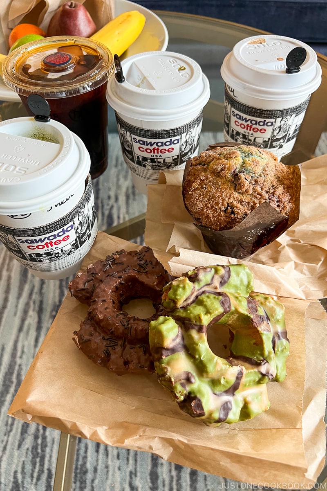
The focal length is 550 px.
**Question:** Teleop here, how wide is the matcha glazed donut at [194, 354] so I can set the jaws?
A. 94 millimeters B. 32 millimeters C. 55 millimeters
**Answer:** A. 94 millimeters

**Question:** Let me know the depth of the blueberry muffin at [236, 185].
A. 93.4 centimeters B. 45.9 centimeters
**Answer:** B. 45.9 centimeters

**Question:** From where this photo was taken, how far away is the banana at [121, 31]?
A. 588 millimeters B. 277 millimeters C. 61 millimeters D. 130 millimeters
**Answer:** A. 588 millimeters

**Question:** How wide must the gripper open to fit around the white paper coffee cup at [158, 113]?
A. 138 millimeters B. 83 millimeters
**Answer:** B. 83 millimeters

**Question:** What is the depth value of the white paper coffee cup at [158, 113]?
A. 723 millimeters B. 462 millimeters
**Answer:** B. 462 millimeters

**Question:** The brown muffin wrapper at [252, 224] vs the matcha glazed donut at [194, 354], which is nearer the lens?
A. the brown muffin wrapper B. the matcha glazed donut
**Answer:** B. the matcha glazed donut

